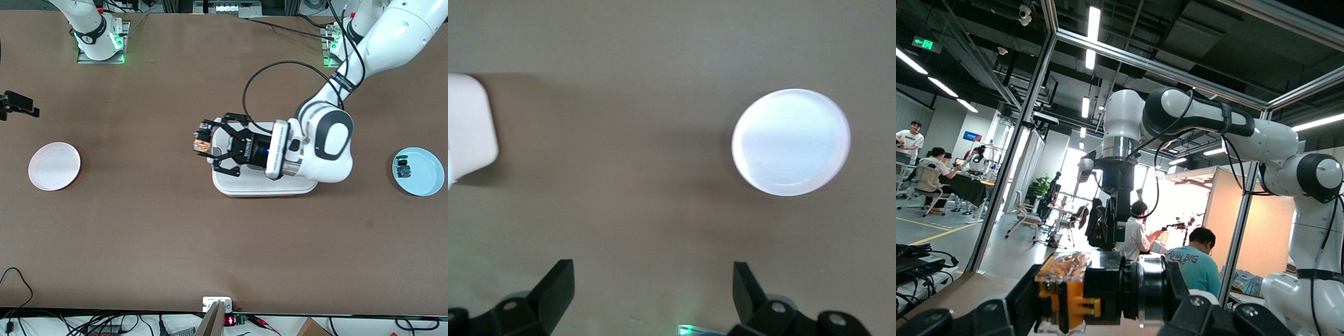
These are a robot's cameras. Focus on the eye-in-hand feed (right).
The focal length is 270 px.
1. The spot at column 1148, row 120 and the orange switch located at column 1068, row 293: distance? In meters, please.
About 0.430m.
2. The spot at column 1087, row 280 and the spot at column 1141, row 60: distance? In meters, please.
About 1.341m.
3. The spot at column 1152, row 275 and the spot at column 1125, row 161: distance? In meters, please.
About 0.379m.
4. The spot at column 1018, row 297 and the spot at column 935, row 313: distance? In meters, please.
About 0.030m.
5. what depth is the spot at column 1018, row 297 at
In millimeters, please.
About 119mm.
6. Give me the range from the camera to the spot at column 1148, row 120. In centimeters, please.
About 52.3cm.
